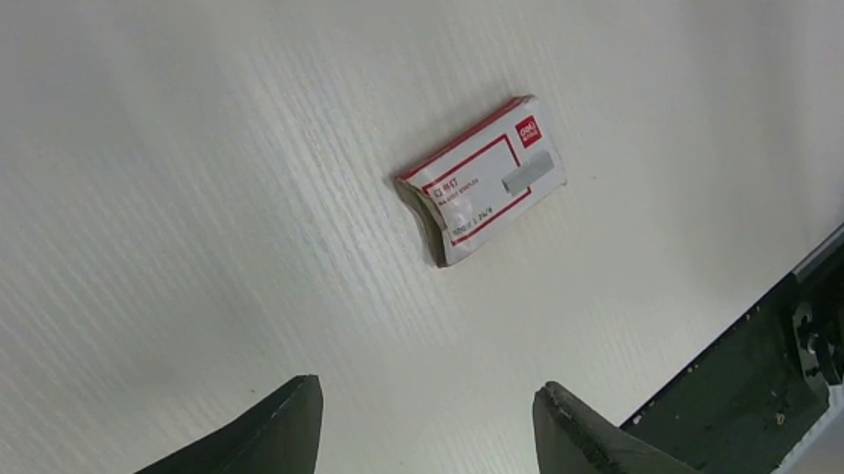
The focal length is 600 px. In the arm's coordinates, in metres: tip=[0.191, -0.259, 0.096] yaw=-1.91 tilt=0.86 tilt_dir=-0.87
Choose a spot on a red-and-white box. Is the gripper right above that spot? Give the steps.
Red-and-white box: at (501, 166)
Where the gripper would land: (315, 342)
Gap right in the picture ~ 0.074 m
Gap up in the picture ~ 0.065 m
Picture right, in the arm's axes = (cos(yaw), sin(yaw)) = (cos(-1.91), sin(-1.91)) = (-0.333, -0.943)
Picture up, in the arm's axes = (-sin(yaw), cos(yaw)) = (0.943, -0.333)
Move = gap right * picture right + gap up * picture up = 0.074 * (-0.333, -0.943) + 0.065 * (0.943, -0.333) = (0.037, -0.091) m
New position = tip + move = (0.191, -0.259) + (0.037, -0.091) = (0.228, -0.350) m
Length of the move = sqrt(0.037**2 + (-0.091)**2) = 0.098 m
Lined up (within 0.02 m)? 0.098 >= 0.02, so no
